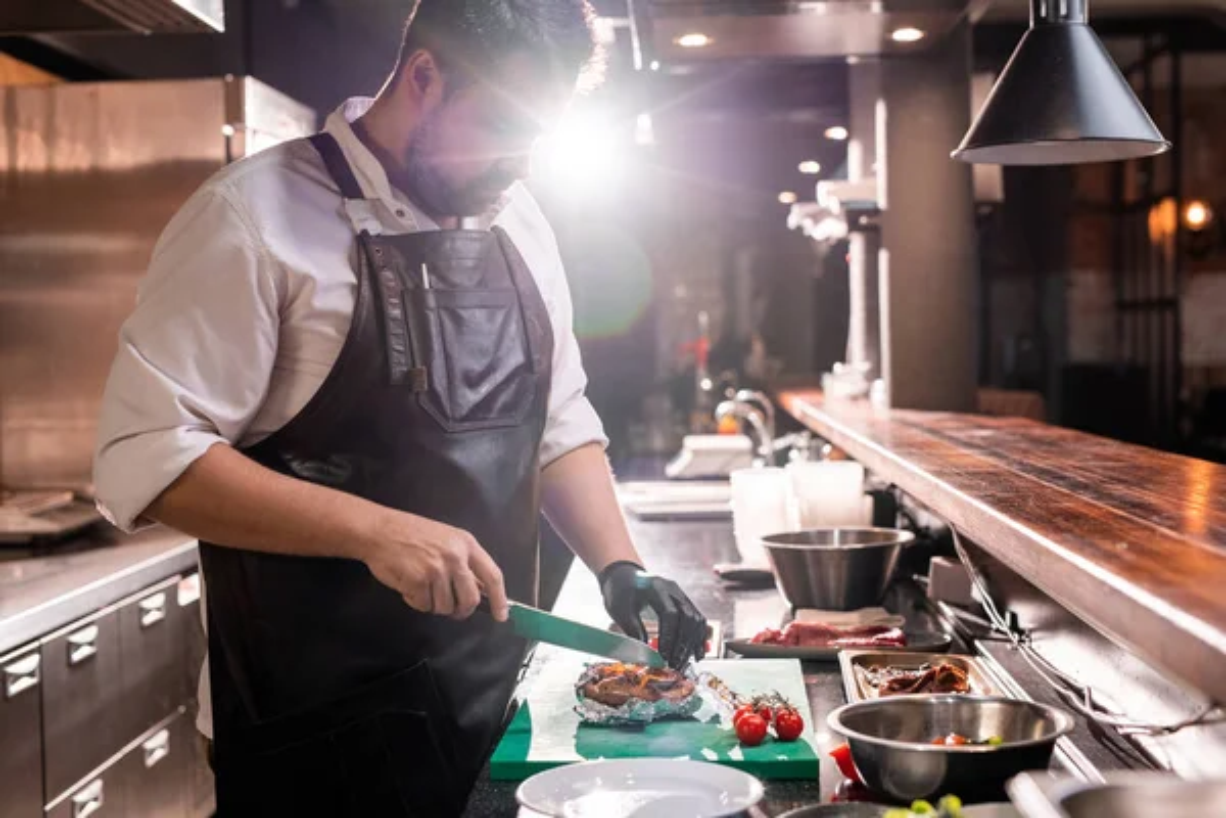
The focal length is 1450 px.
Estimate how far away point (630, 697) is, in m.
2.029
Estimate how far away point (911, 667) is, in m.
2.285
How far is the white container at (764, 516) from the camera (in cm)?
348.4
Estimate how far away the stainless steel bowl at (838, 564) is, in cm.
294.5
